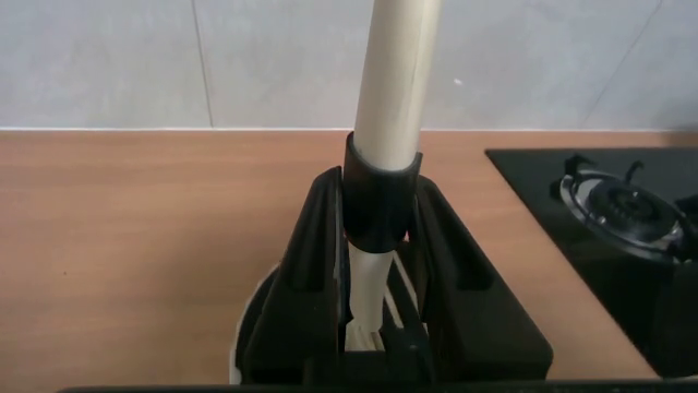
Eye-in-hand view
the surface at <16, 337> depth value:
32 cm
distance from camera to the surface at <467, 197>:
57 cm
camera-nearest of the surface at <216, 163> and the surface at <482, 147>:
the surface at <216, 163>
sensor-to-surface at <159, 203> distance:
46 cm
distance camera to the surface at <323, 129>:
67 cm
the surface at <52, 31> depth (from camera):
48 cm
